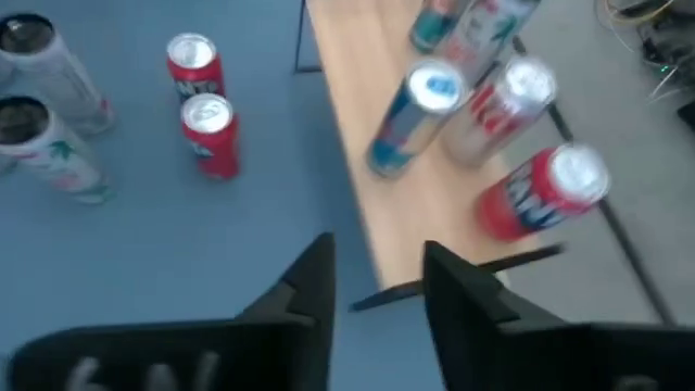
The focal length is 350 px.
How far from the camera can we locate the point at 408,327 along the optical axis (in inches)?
18.65

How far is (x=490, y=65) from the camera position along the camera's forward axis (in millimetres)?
396

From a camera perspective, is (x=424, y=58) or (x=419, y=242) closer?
(x=419, y=242)

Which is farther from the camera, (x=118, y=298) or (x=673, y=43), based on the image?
(x=673, y=43)

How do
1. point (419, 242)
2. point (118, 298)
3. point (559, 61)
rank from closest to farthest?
point (419, 242) → point (118, 298) → point (559, 61)

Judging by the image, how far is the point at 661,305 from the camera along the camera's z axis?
1356mm

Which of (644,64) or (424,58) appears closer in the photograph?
(424,58)

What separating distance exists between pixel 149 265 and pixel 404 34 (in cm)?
45.3

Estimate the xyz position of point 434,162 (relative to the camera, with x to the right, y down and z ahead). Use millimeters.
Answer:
(97, -41, 407)

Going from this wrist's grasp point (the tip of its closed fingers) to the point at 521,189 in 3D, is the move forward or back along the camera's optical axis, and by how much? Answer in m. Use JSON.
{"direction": "forward", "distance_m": 0.207}

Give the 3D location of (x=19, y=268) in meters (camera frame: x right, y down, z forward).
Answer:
(-0.394, 0.084, 0.415)

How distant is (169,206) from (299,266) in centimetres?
46.0

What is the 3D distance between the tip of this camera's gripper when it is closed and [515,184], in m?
0.26

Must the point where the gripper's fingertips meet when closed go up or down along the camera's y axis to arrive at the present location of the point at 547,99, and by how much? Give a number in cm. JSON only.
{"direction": "up", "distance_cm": 10.9}

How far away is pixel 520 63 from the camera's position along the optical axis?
328 mm

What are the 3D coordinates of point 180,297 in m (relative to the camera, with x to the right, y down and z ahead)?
(-0.211, 0.123, 0.435)

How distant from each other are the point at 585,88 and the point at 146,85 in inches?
81.26

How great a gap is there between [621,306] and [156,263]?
1.59 metres

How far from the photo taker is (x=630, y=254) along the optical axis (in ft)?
4.71

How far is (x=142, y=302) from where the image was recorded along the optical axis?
425 millimetres

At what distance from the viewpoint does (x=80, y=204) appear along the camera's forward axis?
0.46 m

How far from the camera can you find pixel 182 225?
47.1 cm

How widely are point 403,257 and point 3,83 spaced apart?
596 millimetres

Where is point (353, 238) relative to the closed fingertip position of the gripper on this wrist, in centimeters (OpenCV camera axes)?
(-0.7, 4.0, 40.0)

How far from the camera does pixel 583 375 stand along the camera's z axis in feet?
0.15

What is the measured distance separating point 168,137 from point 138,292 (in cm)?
22.3

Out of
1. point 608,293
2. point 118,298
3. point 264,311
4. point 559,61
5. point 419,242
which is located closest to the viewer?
point 264,311
